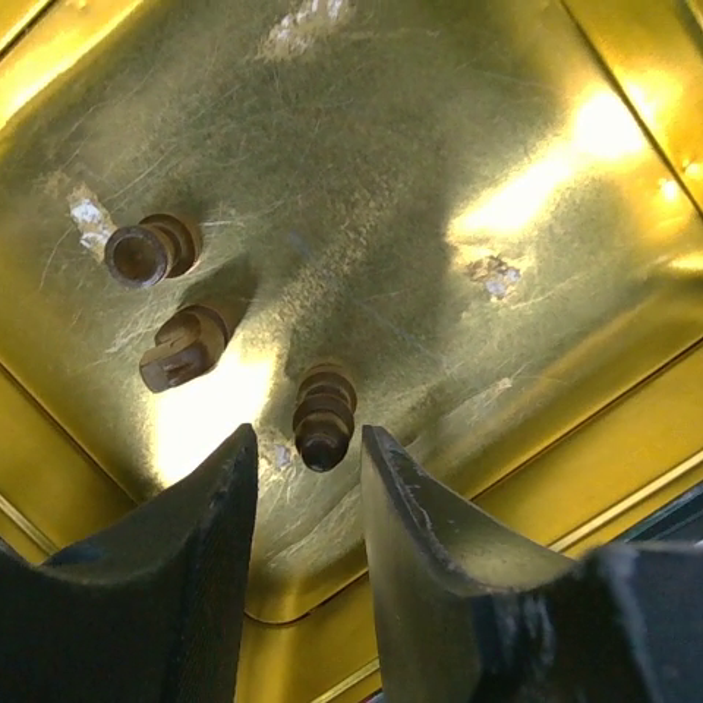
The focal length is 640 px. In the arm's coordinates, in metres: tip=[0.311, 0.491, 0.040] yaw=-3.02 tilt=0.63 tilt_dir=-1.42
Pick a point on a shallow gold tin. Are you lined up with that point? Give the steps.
Shallow gold tin: at (500, 189)
Going straight down, the gripper lands at: (309, 436)
Error right in the picture ≈ 0.047 m
Error up in the picture ≈ 0.056 m
Picture right, in the arm's axes = (cos(yaw), sin(yaw)) = (cos(-3.02), sin(-3.02)) = (-0.993, -0.121)
Picture up, in the arm's axes = (-sin(yaw), cos(yaw)) = (0.121, -0.993)
Move = error right · picture right + error up · picture up = 0.047 · (-0.993, -0.121) + 0.056 · (0.121, -0.993) = (-0.040, -0.061) m
Goal = tip + move = (0.311, 0.491) + (-0.040, -0.061) = (0.271, 0.430) m
Length of the move = √((-0.040)² + (-0.061)²) = 0.073 m
Lined up (within 0.02 m)? 0.073 ≥ 0.02, so no
